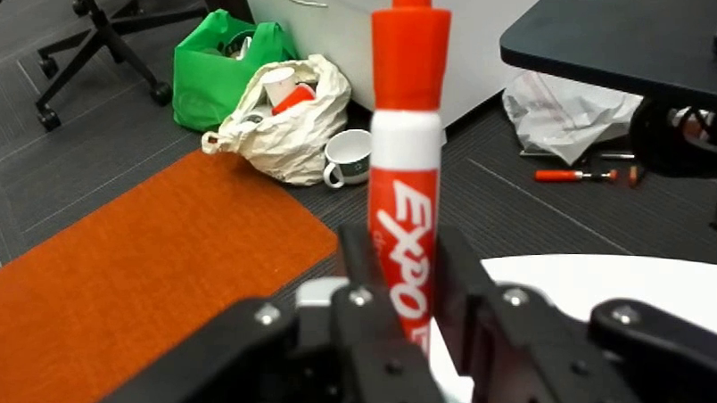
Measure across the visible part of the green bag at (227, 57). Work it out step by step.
Actual size ≈ 33.9 cm
Endpoints: (172, 105), (268, 22)
Size in the image = √((268 − 172)² + (105 − 22)²) = 127 px
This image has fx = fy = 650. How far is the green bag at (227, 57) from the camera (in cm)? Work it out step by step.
Depth = focal length × actual size / size in the image = 650 × 33.9 / 127 = 173.5 cm
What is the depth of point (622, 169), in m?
1.278
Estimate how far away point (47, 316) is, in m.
1.407
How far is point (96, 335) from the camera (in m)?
1.334
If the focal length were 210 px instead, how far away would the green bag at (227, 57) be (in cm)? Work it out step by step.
Depth = focal length × actual size / size in the image = 210 × 33.9 / 127 = 56.1 cm
